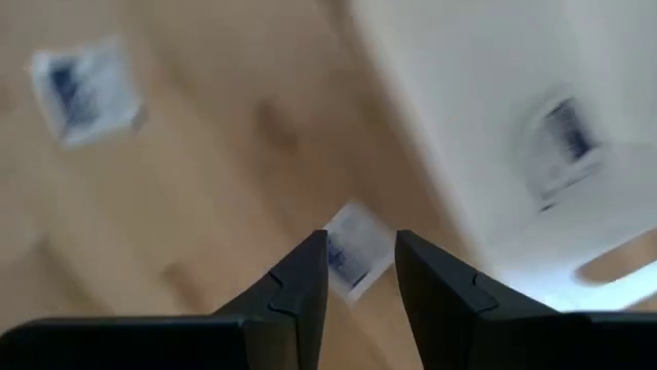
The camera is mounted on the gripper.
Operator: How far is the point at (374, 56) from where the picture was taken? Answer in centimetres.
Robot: Around 19.8 cm
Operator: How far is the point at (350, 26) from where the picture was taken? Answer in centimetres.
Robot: Around 19.5 cm
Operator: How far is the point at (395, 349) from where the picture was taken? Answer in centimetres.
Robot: Around 22.5 cm
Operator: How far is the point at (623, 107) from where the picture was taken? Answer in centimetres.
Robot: Around 20.5 cm
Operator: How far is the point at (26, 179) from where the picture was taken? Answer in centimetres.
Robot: Around 20.3 cm
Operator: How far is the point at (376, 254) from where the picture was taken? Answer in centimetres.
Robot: Around 21.5 cm
